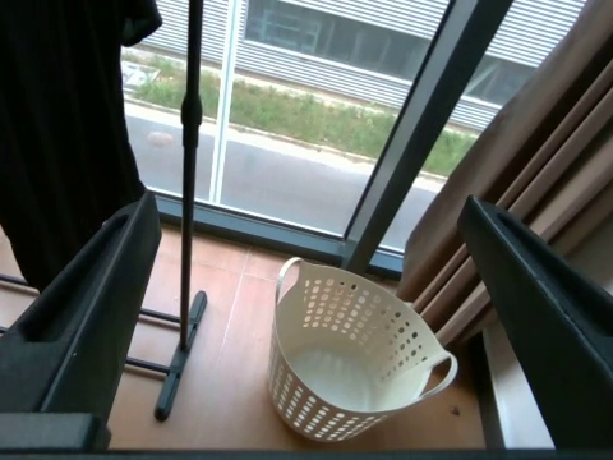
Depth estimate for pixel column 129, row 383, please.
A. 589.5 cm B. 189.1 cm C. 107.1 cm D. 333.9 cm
C

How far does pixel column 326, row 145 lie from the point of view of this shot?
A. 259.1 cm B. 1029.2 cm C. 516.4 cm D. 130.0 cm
D

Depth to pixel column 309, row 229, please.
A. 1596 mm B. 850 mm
A

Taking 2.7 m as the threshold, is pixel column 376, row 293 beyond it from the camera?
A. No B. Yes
A

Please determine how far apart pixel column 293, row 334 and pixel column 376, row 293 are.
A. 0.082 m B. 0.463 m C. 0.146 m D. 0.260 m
D

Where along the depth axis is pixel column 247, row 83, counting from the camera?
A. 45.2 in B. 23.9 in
A

